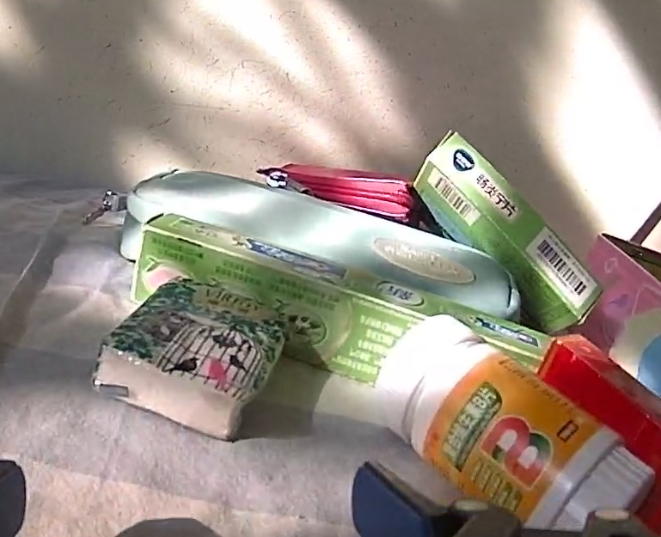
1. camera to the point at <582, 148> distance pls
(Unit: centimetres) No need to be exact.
48
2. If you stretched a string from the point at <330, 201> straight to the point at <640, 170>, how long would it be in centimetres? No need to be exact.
29
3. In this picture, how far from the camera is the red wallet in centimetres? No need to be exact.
38
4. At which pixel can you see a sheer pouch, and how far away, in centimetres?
not in frame
